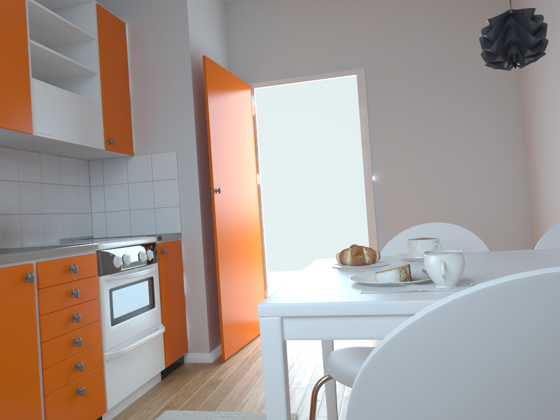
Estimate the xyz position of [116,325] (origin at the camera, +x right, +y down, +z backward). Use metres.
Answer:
(-0.74, 0.60, -2.41)

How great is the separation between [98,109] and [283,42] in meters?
1.76

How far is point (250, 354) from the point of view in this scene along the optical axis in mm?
3323

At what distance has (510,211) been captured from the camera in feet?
11.9

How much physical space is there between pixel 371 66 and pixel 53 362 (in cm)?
310

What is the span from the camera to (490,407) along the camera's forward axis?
49 centimetres

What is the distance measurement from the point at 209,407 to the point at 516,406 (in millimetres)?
2165

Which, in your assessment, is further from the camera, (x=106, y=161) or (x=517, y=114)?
(x=517, y=114)

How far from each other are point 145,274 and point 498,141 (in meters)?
2.75

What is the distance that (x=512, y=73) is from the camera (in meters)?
3.63

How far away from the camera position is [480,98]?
3.68 meters

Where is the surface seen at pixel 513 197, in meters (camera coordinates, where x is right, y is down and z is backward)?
(1.85, -0.05, -3.62)

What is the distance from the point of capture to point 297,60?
4.01 meters

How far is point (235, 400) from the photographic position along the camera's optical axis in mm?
2493

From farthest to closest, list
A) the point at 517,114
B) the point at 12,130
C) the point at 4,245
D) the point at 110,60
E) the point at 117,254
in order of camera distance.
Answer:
the point at 517,114 → the point at 110,60 → the point at 4,245 → the point at 117,254 → the point at 12,130

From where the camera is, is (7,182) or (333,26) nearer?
(7,182)

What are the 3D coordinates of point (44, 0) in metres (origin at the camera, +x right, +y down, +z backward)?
(-1.35, -1.24, -2.95)

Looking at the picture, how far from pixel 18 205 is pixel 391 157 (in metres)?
2.65

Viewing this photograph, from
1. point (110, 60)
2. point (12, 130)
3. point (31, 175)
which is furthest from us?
point (110, 60)

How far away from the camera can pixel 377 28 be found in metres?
3.86

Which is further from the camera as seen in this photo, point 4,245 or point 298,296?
point 4,245

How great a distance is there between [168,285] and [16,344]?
1288 millimetres

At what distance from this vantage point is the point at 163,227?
3283 mm
